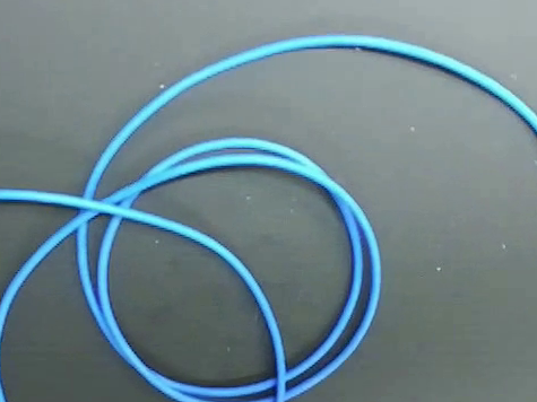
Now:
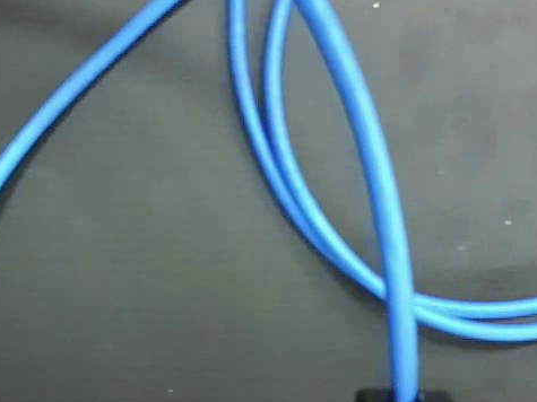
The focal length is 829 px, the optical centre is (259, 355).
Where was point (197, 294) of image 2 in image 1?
[61, 380]
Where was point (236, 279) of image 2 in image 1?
[83, 374]
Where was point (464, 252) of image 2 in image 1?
[205, 362]
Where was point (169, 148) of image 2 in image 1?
[44, 308]
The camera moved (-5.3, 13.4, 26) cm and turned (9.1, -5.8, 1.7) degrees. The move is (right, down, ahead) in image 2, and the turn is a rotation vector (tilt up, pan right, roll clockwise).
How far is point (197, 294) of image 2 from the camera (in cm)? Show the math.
In image 1: (61, 380)
Lens distortion: small
With the camera's turn undone = (61, 380) rotated by (-9.1, 5.8, -1.7) degrees = (148, 517)
Shift in y = 517 - 294 = 223 px
Pixels from centre = 517 - 355 = 162 px
Depth = (focal length · move down - pixels from centre · move ahead) / shift = (829 · 13.4 - 162 · 26) / 223 = (11108.6 - 4212) / 223 = 6896.6 / 223 = 30.9 cm
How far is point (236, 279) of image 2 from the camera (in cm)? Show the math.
In image 1: (83, 374)
Lens distortion: small
With the camera's turn undone = (83, 374) rotated by (-9.1, 5.8, -1.7) degrees = (170, 510)
Shift in y = 510 - 279 = 231 px
Pixels from centre = 510 - 355 = 155 px
Depth = (focal length · move down - pixels from centre · move ahead) / shift = (829 · 13.4 - 155 · 26) / 231 = (11108.6 - 4030) / 231 = 7078.6 / 231 = 30.6 cm
